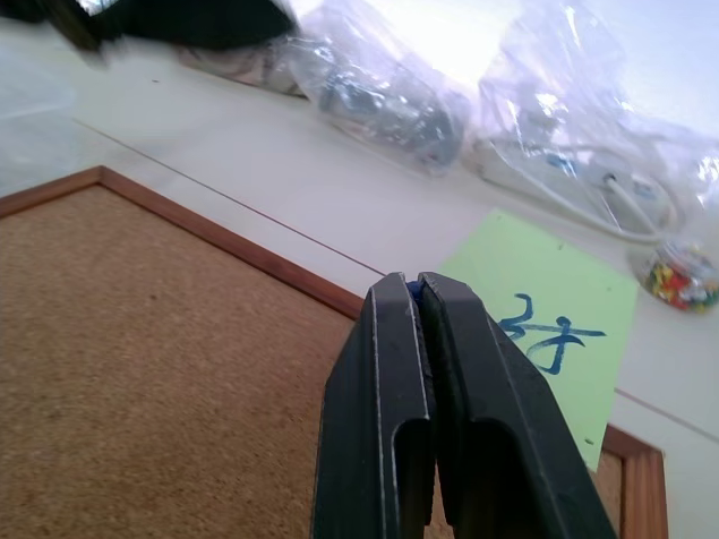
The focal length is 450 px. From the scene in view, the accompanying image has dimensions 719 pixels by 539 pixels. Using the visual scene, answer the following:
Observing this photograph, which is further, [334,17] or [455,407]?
[334,17]

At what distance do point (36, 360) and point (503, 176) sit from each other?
15.99 inches

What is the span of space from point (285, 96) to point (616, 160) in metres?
0.376

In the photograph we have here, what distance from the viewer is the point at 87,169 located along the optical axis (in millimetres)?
317

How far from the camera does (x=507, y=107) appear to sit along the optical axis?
17.23 inches

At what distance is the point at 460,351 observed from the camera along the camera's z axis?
0.216 feet

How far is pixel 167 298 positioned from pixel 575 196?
374mm

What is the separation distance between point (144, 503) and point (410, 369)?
142 millimetres

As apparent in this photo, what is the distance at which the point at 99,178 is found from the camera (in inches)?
12.27

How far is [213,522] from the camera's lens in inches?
6.18

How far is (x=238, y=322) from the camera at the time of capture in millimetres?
238

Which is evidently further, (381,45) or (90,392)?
(381,45)

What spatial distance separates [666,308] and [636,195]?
0.120 m

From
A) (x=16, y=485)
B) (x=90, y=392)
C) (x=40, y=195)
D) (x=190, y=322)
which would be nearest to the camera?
(x=16, y=485)

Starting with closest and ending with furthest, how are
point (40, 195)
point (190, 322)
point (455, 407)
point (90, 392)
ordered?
1. point (455, 407)
2. point (90, 392)
3. point (190, 322)
4. point (40, 195)

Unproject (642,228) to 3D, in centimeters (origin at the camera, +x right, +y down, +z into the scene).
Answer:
(26.4, -3.8, 41.5)

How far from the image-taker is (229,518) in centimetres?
16.0

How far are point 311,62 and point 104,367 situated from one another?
1.347 feet

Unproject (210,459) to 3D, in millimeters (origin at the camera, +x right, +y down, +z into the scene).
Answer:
(-59, 75, 175)

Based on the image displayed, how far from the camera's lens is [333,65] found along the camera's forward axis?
1.622 ft

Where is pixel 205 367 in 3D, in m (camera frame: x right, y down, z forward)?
(-0.073, 0.046, 0.210)

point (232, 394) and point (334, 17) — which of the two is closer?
point (232, 394)

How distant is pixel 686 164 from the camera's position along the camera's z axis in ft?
1.335
